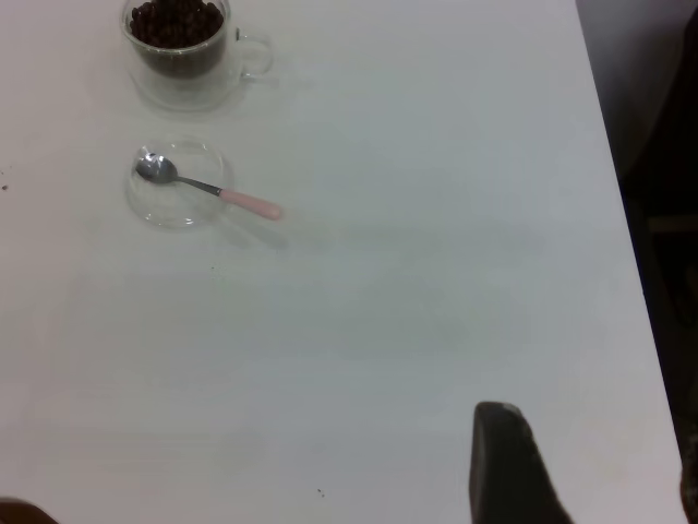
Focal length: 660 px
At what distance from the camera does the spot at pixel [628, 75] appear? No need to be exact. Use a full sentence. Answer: Seen from the camera, the spot at pixel [628, 75] lies at a depth of 921 mm.
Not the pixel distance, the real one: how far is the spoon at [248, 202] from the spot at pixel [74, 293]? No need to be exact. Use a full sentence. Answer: From the spoon at [248, 202] to the spot at pixel [74, 293] it is 148 mm.
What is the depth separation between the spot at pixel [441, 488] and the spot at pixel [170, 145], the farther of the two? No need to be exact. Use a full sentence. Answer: Measured from the camera, the spot at pixel [170, 145] sits behind the spot at pixel [441, 488] by 122 mm.
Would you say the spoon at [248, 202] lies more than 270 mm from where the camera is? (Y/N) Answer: Y
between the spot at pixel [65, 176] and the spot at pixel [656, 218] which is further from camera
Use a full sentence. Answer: Between the spot at pixel [65, 176] and the spot at pixel [656, 218], the one lying at greater depth is the spot at pixel [656, 218].
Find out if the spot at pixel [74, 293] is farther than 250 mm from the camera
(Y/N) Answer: Y
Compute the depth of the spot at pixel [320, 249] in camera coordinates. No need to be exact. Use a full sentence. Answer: The distance between the lens and the spot at pixel [320, 249] is 530 mm.
